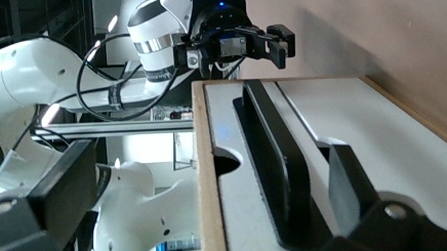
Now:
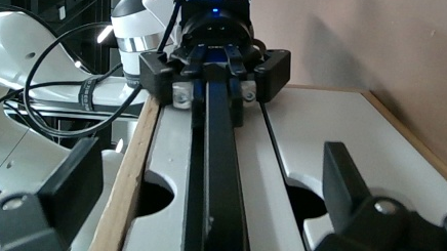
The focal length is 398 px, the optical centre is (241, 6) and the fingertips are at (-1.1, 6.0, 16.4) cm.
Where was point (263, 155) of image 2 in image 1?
[293, 126]
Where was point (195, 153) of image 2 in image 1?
[245, 129]
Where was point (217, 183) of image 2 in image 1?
[279, 139]
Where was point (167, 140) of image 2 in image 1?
[221, 124]
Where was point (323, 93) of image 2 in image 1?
[326, 81]
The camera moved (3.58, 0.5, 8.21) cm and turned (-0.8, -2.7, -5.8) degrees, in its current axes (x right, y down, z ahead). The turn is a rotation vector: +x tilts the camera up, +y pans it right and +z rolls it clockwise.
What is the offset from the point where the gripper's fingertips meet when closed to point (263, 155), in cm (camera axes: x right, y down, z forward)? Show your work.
Same point in image 1: (293, 126)
Lens distortion: small
Without the rotation = (293, 126) rotated by (0.8, 2.7, 5.8) degrees = (300, 126)
Parallax in x = 300 − 263 = 37 px
Pixels from centre = 300 − 241 = 59 px
Depth = (focal length × move right − pixels from centre × move ahead) / parallax = (398 × 3.58 − 59 × 8.21) / 37 = (1424.84 − 484.39) / 37 = 940.45 / 37 = 25.4 cm
Right of the camera = (x − centre x) × depth / focal length = (263 − 241) × 25.4 / 398 = 1.4 cm
Down from the camera = (y − centre y) × depth / focal length = (155 − 6) × 25.4 / 398 = 9.5 cm
Offset = (right, down, depth) − fingertips = (1.4, 9.5, 25.4) − (-1.1, 6.0, 16.4) = (2.5, 3.5, 9.0) cm
Between the fingers? no
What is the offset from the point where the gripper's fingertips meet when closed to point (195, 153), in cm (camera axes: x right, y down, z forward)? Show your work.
Same point in image 1: (245, 129)
Lens distortion: small
Without the rotation = (245, 129) rotated by (0.8, 2.7, 5.8) degrees = (252, 124)
Parallax in x = 252 − 195 = 57 px
Pixels from centre = 252 − 241 = 11 px
Depth = (focal length × move right − pixels from centre × move ahead) / parallax = (398 × 3.58 − 11 × 8.21) / 57 = (1424.84 − 90.31) / 57 = 1334.53 / 57 = 23.4 cm
Right of the camera = (x − centre x) × depth / focal length = (195 − 241) × 23.4 / 398 = -2.7 cm
Down from the camera = (y − centre y) × depth / focal length = (153 − 6) × 23.4 / 398 = 8.6 cm
Offset = (right, down, depth) − fingertips = (-2.7, 8.6, 23.4) − (-1.1, 6.0, 16.4) = (-1.6, 2.6, 7.0) cm
Between the fingers? no
